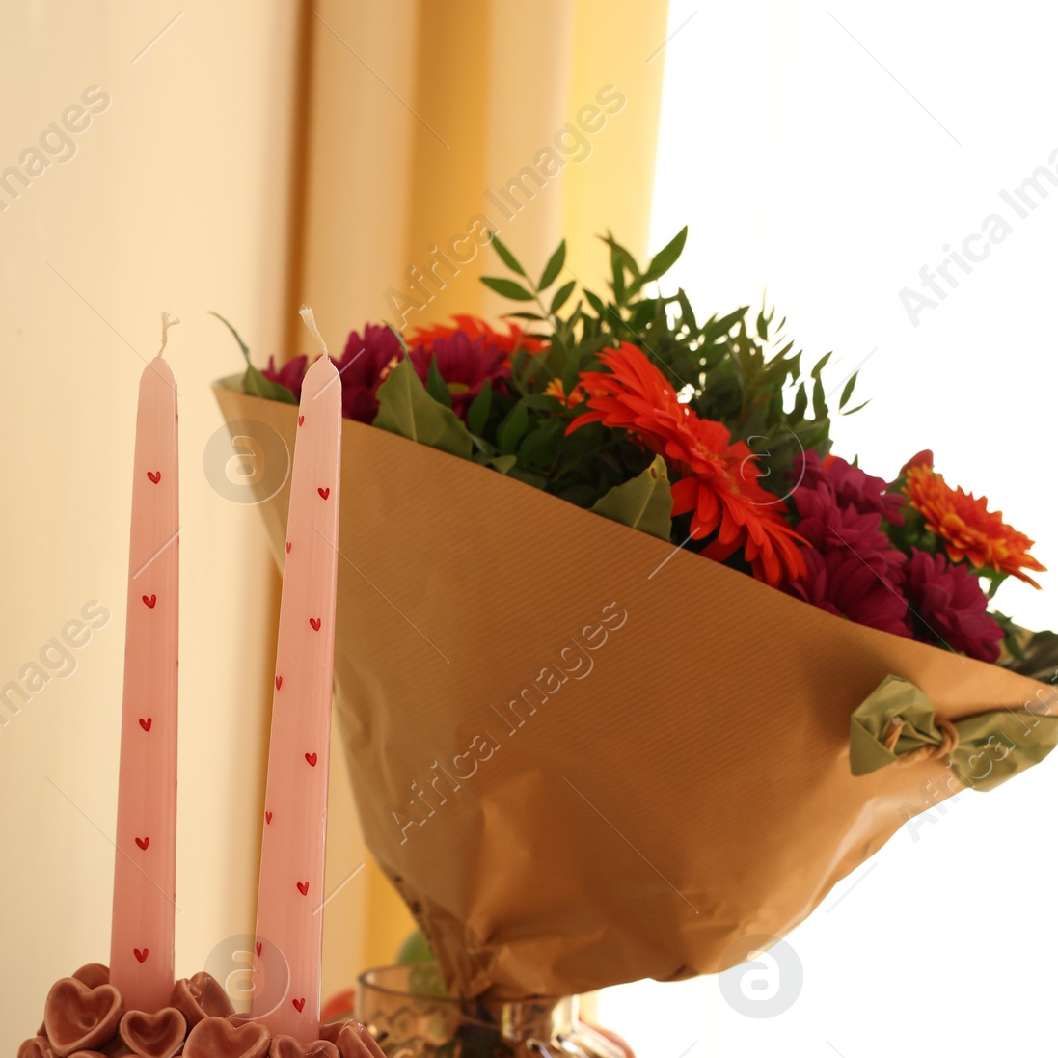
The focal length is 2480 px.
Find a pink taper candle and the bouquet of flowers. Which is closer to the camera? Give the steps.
Pink taper candle: pixel (303, 720), depth ≈ 81.1 cm
Bouquet of flowers: pixel (647, 663), depth ≈ 95.5 cm
Depths: 81.1 < 95.5
Closer: pink taper candle
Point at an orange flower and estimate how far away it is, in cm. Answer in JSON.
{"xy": [693, 462], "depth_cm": 93.6}
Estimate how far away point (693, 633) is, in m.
0.941
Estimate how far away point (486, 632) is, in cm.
97.9
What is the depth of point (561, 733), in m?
0.991
